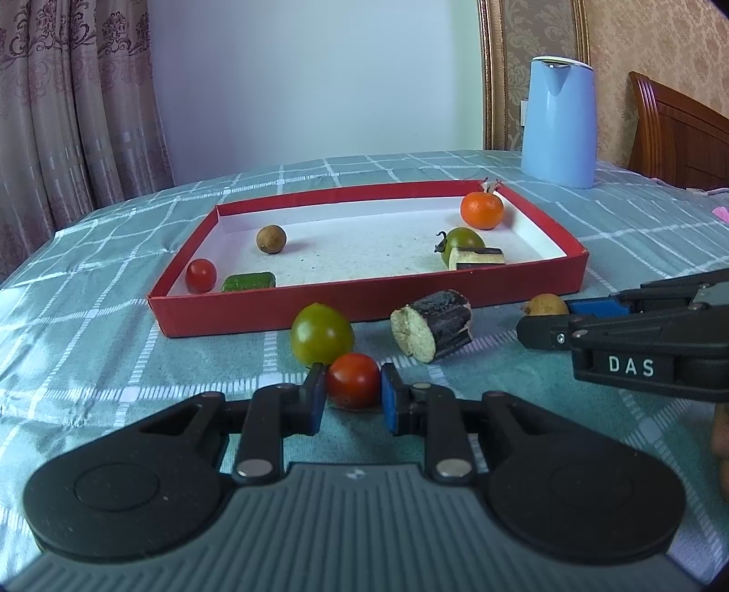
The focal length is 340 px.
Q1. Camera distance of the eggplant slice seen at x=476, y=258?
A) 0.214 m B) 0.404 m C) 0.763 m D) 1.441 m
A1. A)

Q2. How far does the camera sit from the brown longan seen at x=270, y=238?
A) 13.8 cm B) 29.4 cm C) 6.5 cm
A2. B)

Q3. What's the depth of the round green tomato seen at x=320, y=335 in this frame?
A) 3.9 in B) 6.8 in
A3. B)

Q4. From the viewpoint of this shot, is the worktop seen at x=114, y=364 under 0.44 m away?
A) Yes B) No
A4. A)

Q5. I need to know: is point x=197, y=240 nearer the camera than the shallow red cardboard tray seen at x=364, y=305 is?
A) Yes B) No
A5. B)

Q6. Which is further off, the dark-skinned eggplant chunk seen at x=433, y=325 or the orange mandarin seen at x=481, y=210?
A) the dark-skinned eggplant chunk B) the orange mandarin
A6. B)

